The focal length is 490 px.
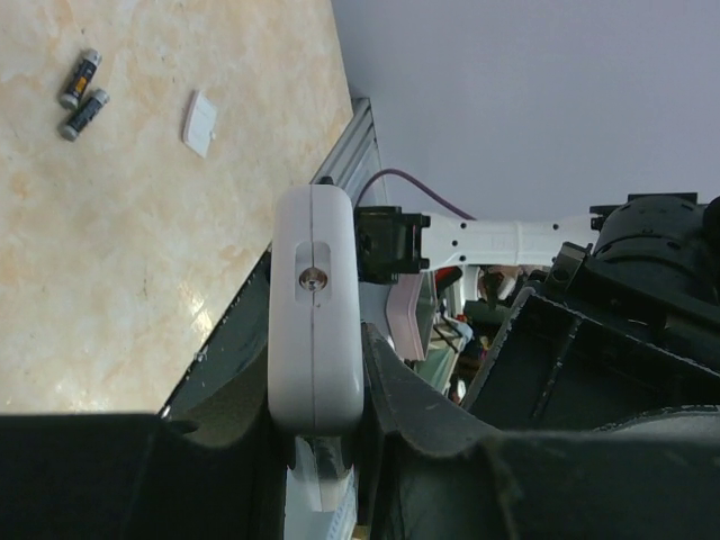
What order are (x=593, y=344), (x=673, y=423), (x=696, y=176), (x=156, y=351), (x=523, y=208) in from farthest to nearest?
(x=523, y=208) → (x=696, y=176) → (x=156, y=351) → (x=593, y=344) → (x=673, y=423)

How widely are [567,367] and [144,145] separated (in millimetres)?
320

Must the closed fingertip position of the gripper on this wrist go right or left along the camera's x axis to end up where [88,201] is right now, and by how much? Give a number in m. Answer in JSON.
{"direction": "left", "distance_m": 0.171}

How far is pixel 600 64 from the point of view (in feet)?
2.20

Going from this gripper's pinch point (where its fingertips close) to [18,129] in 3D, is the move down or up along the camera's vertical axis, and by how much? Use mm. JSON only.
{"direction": "up", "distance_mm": 99}

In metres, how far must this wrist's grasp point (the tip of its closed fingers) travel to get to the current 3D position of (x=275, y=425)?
0.06

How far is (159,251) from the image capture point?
378mm

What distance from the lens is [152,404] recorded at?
14.98 inches

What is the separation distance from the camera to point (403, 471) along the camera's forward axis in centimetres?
6.8

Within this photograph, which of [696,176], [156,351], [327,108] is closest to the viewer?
[156,351]

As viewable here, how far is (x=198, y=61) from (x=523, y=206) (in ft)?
2.03

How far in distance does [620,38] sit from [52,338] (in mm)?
720

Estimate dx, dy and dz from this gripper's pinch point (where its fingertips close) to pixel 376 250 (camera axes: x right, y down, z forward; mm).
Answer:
(27, -41, 384)

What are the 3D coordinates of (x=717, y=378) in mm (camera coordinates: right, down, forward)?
(125, 38, 177)

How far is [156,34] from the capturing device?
359 millimetres

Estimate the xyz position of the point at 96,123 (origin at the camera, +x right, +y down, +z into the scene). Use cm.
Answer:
(-17.7, -9.8, 31.3)

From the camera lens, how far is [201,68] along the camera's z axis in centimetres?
41.2

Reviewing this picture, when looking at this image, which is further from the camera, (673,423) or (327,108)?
(327,108)

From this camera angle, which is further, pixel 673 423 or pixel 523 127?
pixel 523 127

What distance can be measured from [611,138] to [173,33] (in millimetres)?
630

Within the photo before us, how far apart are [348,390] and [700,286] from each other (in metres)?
0.21

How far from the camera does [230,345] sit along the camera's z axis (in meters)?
0.47

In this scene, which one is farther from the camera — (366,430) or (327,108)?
(327,108)

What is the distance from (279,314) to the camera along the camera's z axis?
0.287 feet

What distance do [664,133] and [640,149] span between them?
0.04 m

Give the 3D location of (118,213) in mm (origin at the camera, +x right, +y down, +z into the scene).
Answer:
(-173, -41, 336)

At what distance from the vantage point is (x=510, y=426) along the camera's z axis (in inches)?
6.79
